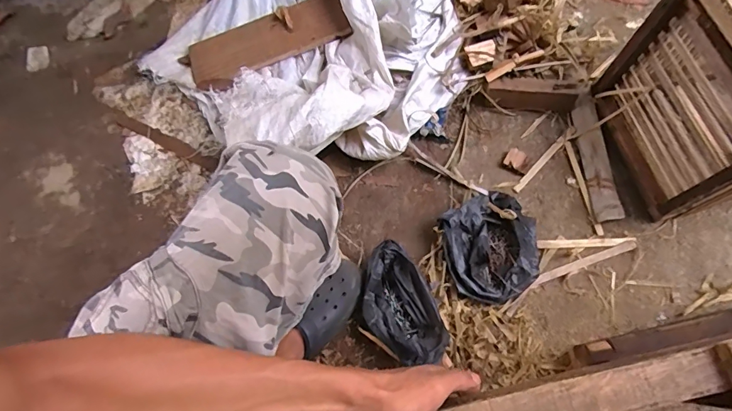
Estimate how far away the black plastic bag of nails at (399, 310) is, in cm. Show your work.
Edge pixels: (384, 240), (436, 363)
True size ≈ 23.8 cm
Size in pixels = √((436 - 384)² + (363 - 240)²) = 134 px
Focal length ≈ 430 px
Distance from the camera = focal length · true size / size in pixels = 430 · 23.8 / 134 = 76.4 cm
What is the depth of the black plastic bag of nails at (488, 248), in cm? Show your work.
Edge pixels: (490, 191), (489, 304)
True size ≈ 20.8 cm
Size in pixels = √((490 - 489)² + (304 - 191)²) = 113 px
Distance from the camera = focal length · true size / size in pixels = 430 · 20.8 / 113 = 79.2 cm
